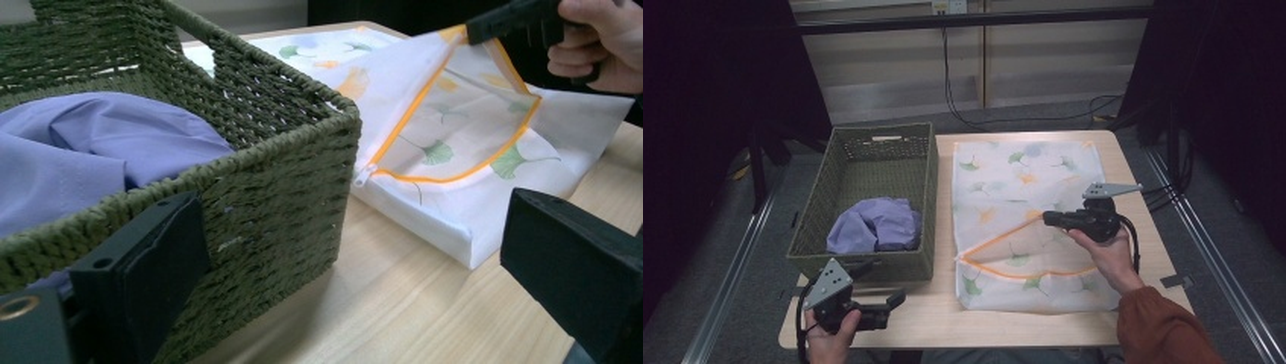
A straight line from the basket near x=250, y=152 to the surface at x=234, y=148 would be 16cm long.
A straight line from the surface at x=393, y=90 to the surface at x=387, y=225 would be 13cm long.
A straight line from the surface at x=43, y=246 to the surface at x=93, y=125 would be 9cm long.
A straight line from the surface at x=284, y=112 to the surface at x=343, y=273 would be 12cm long.
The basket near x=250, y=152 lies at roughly 12cm from the camera.
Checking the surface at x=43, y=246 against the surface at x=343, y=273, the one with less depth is the surface at x=43, y=246.
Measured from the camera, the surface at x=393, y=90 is 31cm away.
